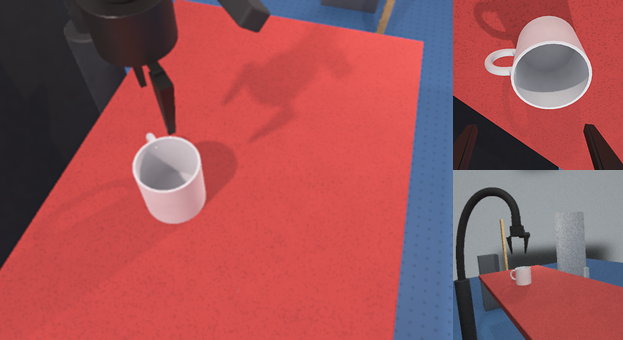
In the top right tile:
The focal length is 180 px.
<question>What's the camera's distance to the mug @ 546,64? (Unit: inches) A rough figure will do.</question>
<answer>About 11 in.</answer>
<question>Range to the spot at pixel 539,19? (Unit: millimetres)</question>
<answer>It's 239 mm away.</answer>
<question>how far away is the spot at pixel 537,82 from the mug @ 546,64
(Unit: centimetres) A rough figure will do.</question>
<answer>Estimated: 4 cm.</answer>
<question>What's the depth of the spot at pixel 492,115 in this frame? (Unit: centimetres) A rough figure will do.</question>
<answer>Depth: 35 cm.</answer>
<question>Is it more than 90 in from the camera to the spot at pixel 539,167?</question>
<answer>no</answer>
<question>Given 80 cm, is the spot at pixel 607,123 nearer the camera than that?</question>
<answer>yes</answer>
